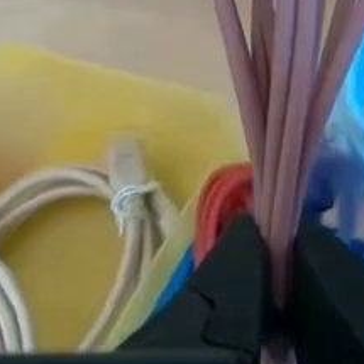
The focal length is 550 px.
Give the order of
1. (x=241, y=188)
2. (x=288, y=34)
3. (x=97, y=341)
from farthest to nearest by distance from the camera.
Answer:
(x=97, y=341) → (x=241, y=188) → (x=288, y=34)

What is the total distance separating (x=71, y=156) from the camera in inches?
12.80

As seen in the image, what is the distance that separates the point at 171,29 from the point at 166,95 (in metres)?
0.13

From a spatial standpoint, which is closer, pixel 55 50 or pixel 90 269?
pixel 90 269

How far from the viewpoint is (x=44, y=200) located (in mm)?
311

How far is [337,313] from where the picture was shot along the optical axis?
70 mm

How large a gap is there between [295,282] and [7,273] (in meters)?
0.19

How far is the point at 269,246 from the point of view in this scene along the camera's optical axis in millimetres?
93

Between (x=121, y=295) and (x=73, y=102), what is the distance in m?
0.12

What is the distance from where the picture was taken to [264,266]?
8.4 cm

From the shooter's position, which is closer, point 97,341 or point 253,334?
point 253,334

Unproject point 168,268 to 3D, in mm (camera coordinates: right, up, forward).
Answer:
(-4, -28, 185)

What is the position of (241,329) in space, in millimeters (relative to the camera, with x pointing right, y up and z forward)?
(7, -17, 64)

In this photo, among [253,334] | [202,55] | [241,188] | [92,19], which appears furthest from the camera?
[92,19]

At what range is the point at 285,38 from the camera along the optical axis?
8.4cm

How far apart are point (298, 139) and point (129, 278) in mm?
170

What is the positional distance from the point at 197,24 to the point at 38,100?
0.10 meters

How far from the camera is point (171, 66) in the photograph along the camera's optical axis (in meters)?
0.32

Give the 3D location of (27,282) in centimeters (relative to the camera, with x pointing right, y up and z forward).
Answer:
(-8.2, -5.3, 30.7)

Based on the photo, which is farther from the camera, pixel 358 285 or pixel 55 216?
pixel 55 216

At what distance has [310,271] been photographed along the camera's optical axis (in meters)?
0.08

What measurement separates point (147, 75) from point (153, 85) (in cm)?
10.7

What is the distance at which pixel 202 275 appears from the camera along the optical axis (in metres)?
0.08
